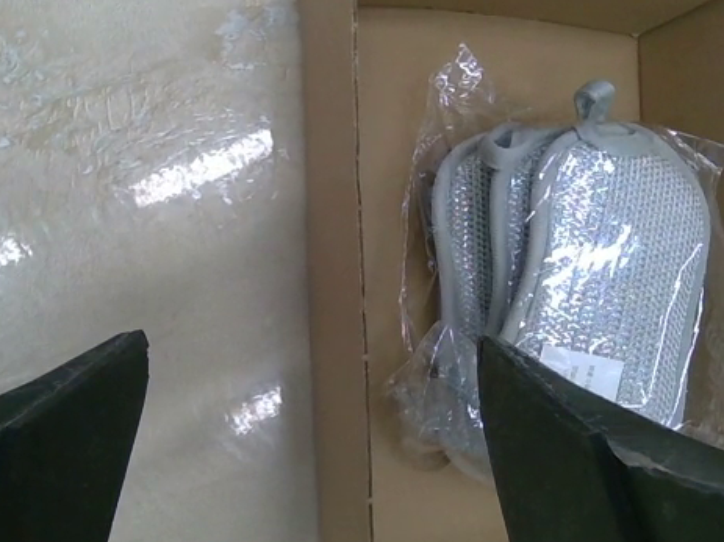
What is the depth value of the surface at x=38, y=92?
around 0.218 m
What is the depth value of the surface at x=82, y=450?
around 0.109 m
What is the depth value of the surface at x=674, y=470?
around 0.071 m
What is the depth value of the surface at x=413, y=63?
around 0.268 m
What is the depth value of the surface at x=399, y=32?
around 0.265 m
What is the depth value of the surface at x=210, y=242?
around 0.241 m
